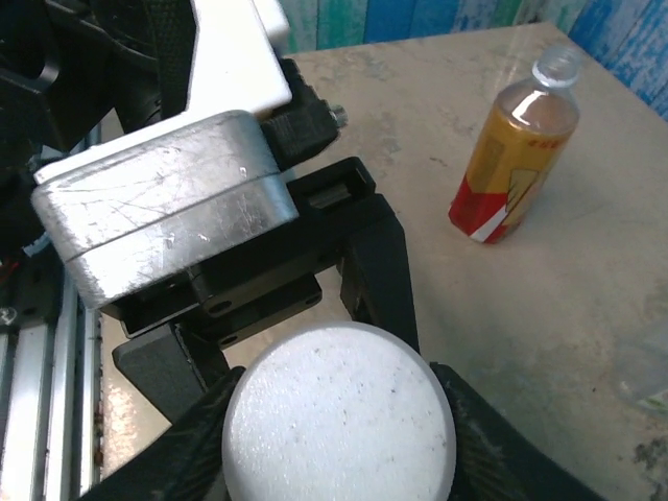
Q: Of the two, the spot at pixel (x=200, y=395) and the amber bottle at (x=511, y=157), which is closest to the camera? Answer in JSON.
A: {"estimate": "spot at pixel (x=200, y=395)"}
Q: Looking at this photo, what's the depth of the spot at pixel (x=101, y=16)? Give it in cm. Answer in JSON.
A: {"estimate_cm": 13.6}
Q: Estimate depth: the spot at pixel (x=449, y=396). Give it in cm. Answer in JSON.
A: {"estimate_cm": 7.7}
